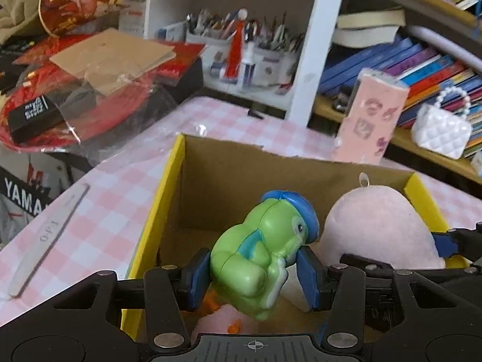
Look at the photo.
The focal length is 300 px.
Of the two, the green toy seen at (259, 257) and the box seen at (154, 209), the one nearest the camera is the green toy.
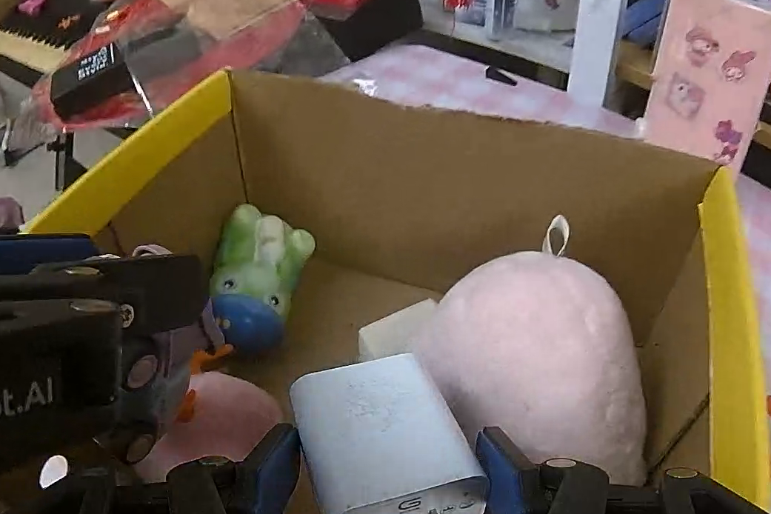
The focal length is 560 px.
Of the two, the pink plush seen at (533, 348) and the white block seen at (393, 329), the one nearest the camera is the pink plush.
